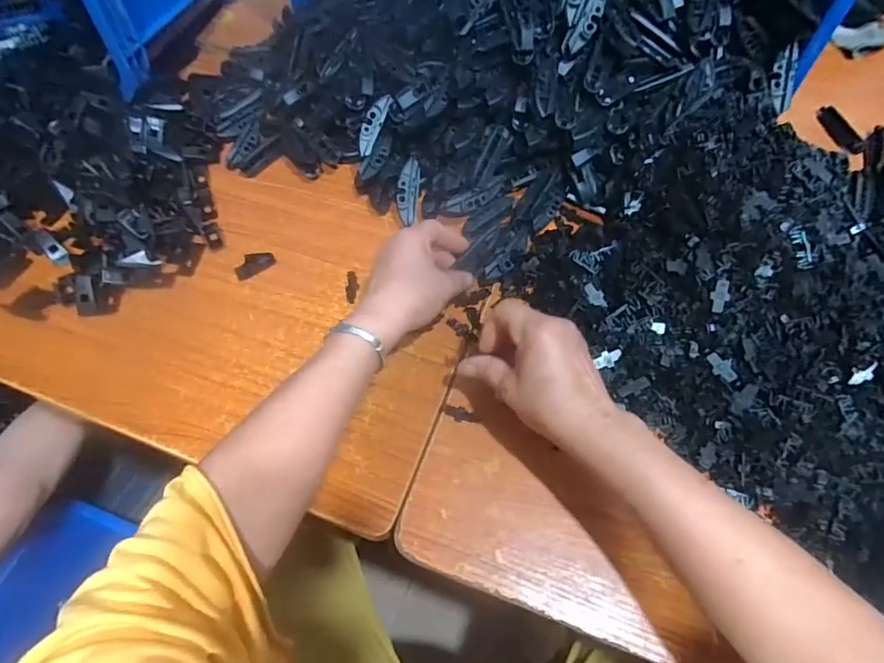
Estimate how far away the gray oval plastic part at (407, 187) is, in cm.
52.3
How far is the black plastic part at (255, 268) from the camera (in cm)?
51.3
